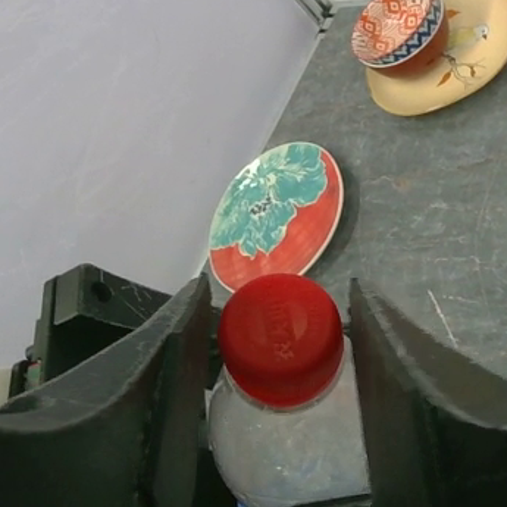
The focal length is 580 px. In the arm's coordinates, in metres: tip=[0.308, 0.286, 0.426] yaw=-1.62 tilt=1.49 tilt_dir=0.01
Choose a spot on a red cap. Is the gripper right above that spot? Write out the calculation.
Red cap: at (279, 324)
Spot straight below the gripper: (287, 295)
Gap right in the image: about -0.001 m
Gap up in the image: about -0.009 m
Image right, in the arm's axes = (cos(yaw), sin(yaw)) = (cos(-1.62), sin(-1.62)) = (-0.049, -0.999)
Image up, in the arm's axes = (-sin(yaw), cos(yaw)) = (0.999, -0.049)
Move = gap right * image right + gap up * image up = -0.001 * (-0.049, -0.999) + (-0.009) * (0.999, -0.049) = (-0.009, 0.001) m
Target = tip + move = (0.308, 0.286) + (-0.009, 0.001) = (0.299, 0.287) m
Length of the move = sqrt((-0.009)^2 + 0.001^2) = 0.009 m
Lined up (within 0.02 m)? 0.009 < 0.02, so yes
